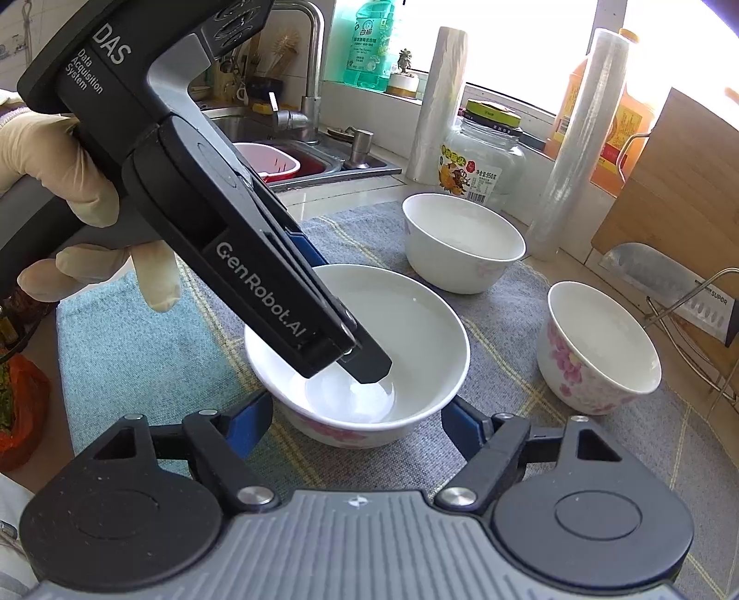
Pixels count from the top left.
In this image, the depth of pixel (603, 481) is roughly 50 mm.
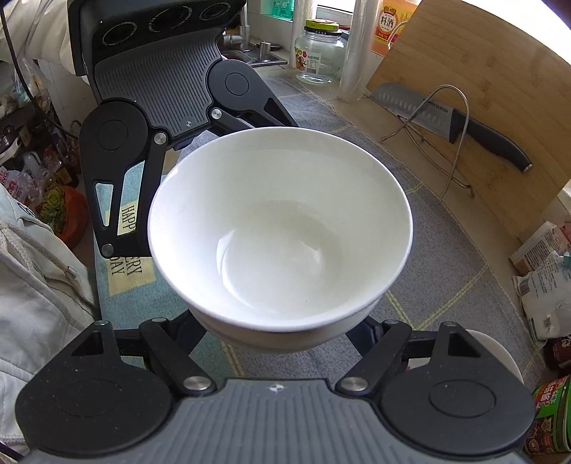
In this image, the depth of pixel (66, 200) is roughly 1137 mm.
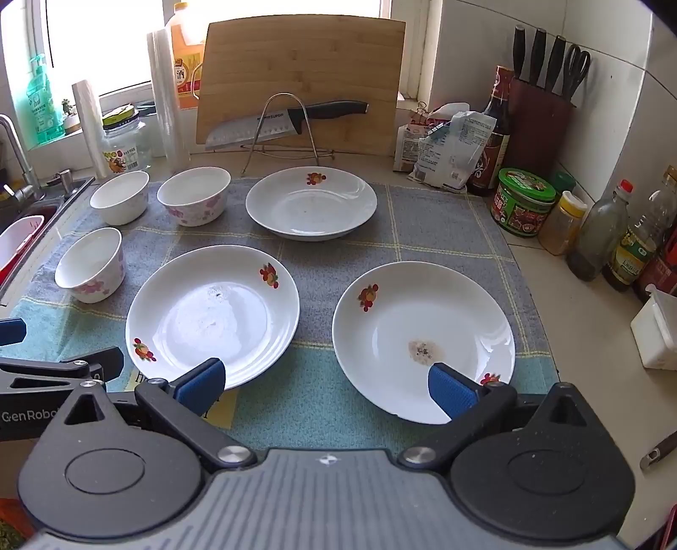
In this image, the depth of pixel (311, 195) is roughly 470 mm.
